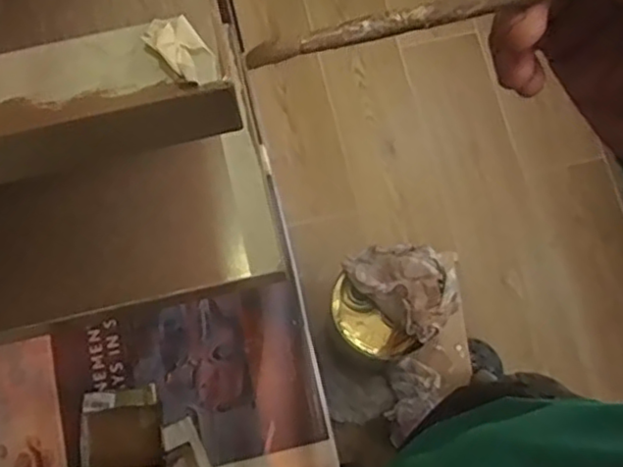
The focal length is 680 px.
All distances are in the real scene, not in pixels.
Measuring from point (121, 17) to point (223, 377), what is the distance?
52.8 centimetres

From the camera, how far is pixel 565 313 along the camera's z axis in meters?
1.476

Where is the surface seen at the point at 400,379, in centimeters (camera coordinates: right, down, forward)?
(14.9, 24.3, 112.4)

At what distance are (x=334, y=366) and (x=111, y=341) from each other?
0.525m

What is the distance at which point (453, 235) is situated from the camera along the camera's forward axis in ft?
5.015

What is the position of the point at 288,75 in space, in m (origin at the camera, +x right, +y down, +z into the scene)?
(-0.055, -0.389, 1.665)

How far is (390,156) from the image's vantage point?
1.537 meters

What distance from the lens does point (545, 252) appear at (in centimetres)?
148.8

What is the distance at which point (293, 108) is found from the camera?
64.59 inches

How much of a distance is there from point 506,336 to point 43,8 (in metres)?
1.412

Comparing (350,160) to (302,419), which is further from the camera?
(350,160)

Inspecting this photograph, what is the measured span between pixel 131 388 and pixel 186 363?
5.9 centimetres

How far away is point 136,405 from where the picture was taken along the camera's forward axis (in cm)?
66.5

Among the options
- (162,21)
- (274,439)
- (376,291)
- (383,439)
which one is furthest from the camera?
(383,439)

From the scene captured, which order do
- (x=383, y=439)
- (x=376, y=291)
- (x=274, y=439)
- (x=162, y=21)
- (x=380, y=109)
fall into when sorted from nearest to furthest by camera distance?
(x=162, y=21), (x=274, y=439), (x=376, y=291), (x=383, y=439), (x=380, y=109)

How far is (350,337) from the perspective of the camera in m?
0.982

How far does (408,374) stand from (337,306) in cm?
22.0

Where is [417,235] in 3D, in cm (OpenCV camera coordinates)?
(24.1, 0.6, 153.7)

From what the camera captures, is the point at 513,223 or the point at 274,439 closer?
the point at 274,439

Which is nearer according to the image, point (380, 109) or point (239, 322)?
point (239, 322)

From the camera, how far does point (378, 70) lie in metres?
1.691

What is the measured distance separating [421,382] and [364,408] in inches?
4.73

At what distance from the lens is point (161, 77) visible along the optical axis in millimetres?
206
